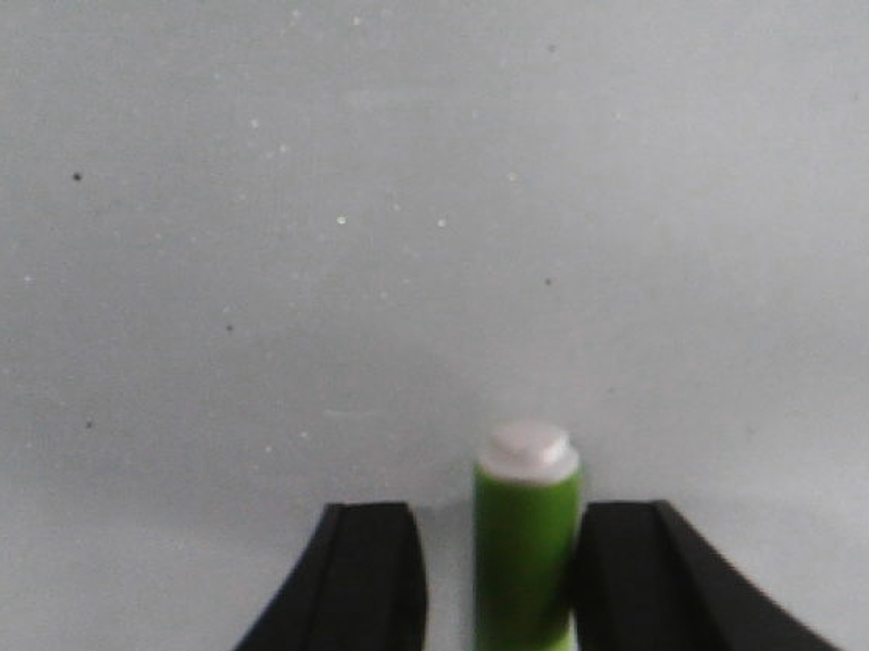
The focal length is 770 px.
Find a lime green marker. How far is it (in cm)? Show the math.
Pixel: (526, 603)
Edges: (475, 583), (565, 587)
Apparent size = √((565 − 475)² + (587 − 583)²) = 90 px
Actual size ≈ 1.4 cm
Depth = focal length × actual size ÷ apparent size = 770 × 1.4 ÷ 90 = 12.0 cm
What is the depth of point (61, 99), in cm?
10.9
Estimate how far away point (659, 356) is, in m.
0.120
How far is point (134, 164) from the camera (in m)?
0.112
